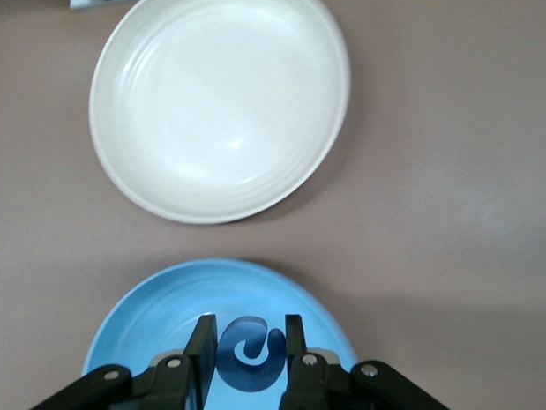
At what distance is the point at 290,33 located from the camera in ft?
0.893

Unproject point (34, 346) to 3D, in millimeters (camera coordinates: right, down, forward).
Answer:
(-204, 121, 289)

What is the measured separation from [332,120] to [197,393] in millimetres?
193

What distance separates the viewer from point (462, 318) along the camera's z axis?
231mm

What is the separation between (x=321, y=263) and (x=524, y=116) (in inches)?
6.96

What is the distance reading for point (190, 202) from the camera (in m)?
0.271

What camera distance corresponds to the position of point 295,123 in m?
0.268

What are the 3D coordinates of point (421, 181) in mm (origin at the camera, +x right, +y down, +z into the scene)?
(107, -17, 246)

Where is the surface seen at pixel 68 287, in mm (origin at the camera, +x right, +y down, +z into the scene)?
(-175, 71, 289)

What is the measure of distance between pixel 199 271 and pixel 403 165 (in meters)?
0.168

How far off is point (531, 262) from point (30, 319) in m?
0.395

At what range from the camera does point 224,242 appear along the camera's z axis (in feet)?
0.879

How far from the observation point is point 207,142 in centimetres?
28.3

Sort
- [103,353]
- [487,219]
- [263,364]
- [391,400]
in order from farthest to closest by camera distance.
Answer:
[103,353] > [487,219] > [263,364] > [391,400]

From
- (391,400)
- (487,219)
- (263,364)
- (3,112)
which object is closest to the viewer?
(391,400)

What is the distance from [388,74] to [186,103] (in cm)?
16.6

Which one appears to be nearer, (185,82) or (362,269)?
(362,269)

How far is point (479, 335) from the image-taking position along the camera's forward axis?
22.8 centimetres

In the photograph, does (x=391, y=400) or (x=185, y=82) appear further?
(x=185, y=82)

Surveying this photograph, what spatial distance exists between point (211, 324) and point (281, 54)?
0.216 metres

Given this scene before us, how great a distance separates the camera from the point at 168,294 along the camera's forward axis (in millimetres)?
258

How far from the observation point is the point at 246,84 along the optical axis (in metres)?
0.283
